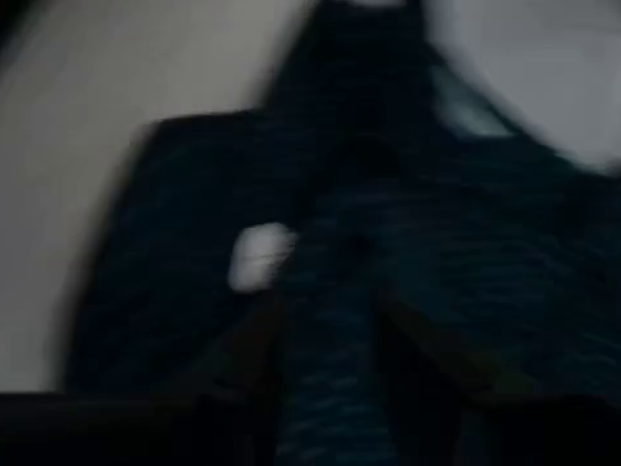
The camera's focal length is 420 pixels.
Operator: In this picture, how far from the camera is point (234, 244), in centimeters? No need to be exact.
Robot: 21cm
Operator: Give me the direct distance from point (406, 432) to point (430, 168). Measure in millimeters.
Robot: 201mm
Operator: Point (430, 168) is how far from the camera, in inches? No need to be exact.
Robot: 10in
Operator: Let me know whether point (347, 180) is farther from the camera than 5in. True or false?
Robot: True
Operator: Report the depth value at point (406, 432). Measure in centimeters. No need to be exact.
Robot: 8cm
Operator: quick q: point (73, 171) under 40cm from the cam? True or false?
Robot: True
